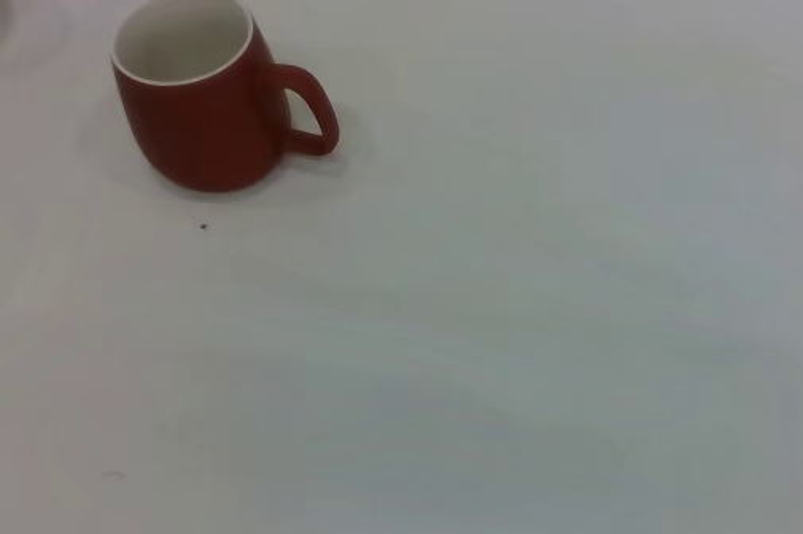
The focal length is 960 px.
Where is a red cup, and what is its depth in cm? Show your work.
Pixel: (199, 119)
Endpoints: (129, 122), (277, 62)
Span in the image = √((277 − 129)² + (122 − 62)²) = 160 px
Real span ≈ 9.1 cm
Depth = focal length × real span / span in the image = 960 × 9.1 / 160 = 54.6 cm
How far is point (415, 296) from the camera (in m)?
0.557
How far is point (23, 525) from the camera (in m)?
0.495
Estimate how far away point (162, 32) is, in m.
0.561
